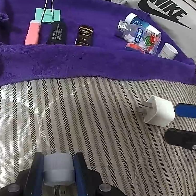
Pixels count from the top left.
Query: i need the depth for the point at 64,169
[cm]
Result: 9.7
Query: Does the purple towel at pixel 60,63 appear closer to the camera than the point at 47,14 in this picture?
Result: yep
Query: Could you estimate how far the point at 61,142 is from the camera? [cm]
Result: 13.1
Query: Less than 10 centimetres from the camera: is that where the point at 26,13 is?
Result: nope
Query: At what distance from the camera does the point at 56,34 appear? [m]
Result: 0.201
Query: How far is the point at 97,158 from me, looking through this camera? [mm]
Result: 134
